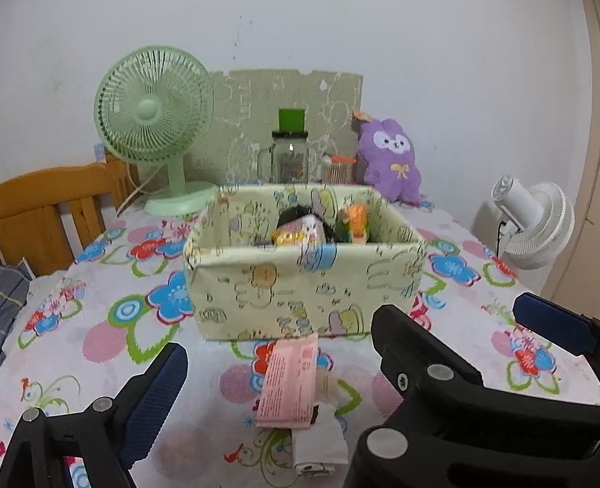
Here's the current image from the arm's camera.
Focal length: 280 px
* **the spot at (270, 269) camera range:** 20.4cm
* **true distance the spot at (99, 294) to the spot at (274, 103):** 53.4cm
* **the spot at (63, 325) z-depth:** 23.5cm
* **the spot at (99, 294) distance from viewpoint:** 29.1cm
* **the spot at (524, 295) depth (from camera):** 12.2cm
